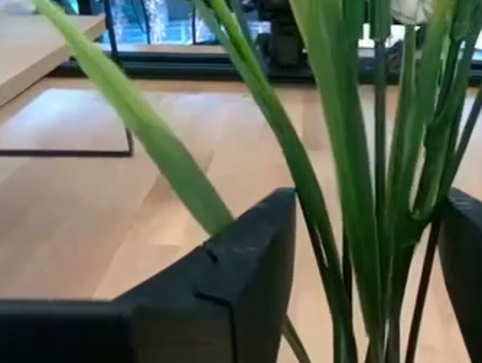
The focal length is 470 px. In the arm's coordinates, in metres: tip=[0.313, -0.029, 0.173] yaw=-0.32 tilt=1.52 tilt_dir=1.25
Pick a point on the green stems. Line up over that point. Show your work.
Green stems: at (351, 181)
Spot straight below the gripper: (354, 208)
Offset right in the picture: about -0.002 m
Offset up in the picture: about -0.006 m (as if seen from straight overhead; perspective puts the point's pixel above the landing spot)
Picture right, in the arm's axes = (cos(yaw), sin(yaw)) = (cos(-0.32), sin(-0.32)) = (0.949, -0.315)
Picture up, in the arm's axes = (-sin(yaw), cos(yaw)) = (0.315, 0.949)
Move = offset right * picture right + offset up * picture up = -0.002 * (0.949, -0.315) + (-0.006) * (0.315, 0.949) = (-0.004, -0.005) m
Target = tip + move = (0.313, -0.029) + (-0.004, -0.005) = (0.309, -0.034) m
Distance to move = sqrt((-0.004)^2 + (-0.005)^2) = 0.006 m
Lined up before moving (within 0.02 m)? 0.006 < 0.02, so yes
